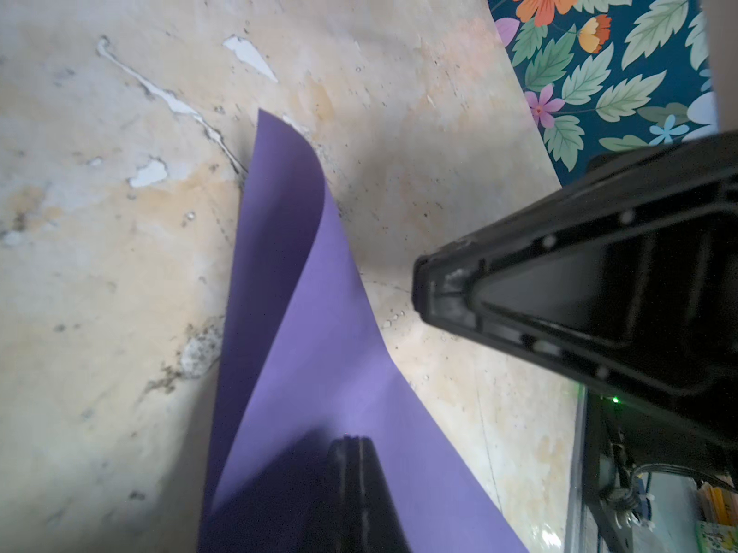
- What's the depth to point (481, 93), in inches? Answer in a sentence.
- The camera's distance to point (481, 93) comes out to 12.9 inches.
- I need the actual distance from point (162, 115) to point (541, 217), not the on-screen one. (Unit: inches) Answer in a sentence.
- The vector from point (162, 115) to point (541, 217) has a length of 4.1 inches.
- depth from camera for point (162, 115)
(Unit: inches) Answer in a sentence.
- The distance between the lens and point (162, 115) is 3.5 inches.
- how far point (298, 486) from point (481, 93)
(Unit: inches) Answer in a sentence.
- The distance separating point (298, 486) and point (481, 93) is roughly 14.3 inches.
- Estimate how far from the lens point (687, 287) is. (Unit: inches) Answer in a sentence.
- The camera sees point (687, 287) at a depth of 2.6 inches.
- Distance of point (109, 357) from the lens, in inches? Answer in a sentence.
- In camera coordinates, point (109, 357) has a depth of 2.6 inches.
